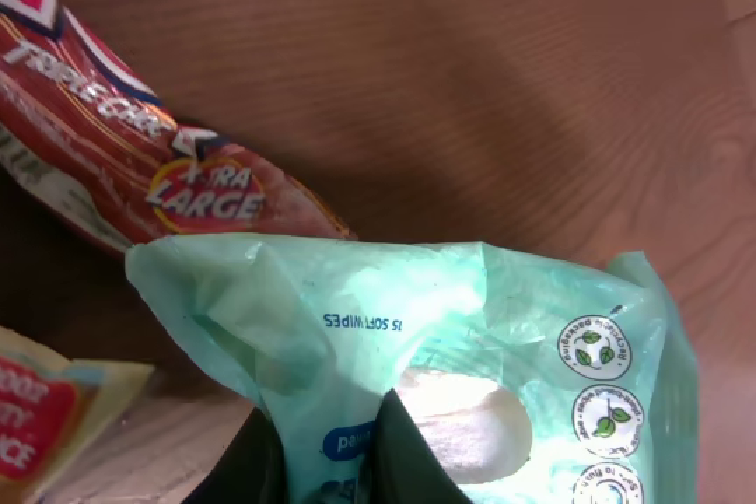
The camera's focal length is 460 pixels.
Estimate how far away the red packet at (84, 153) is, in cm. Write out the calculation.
True size ≈ 4.0 cm
Endpoints: (46, 204), (141, 79)
Size in pixels = sqrt((141 - 46)^2 + (204 - 79)^2) = 157 px
Distance = focal length * true size / size in pixels = 460 * 4.0 / 157 = 11.7 cm
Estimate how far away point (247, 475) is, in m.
0.060
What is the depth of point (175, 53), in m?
0.144
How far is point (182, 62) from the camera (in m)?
0.145
